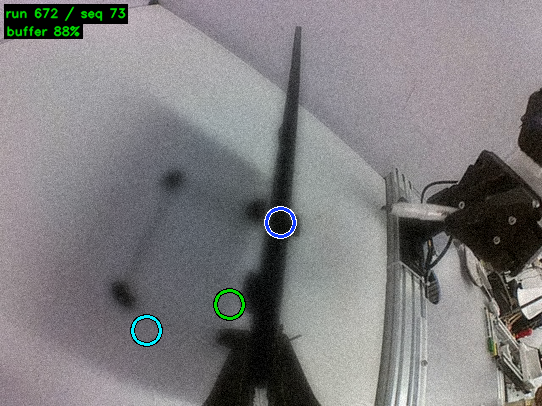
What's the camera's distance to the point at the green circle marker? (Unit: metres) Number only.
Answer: 0.269
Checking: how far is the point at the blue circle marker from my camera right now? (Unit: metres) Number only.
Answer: 0.083
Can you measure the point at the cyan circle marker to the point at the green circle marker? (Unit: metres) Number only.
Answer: 0.087
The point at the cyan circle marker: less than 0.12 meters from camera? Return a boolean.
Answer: false
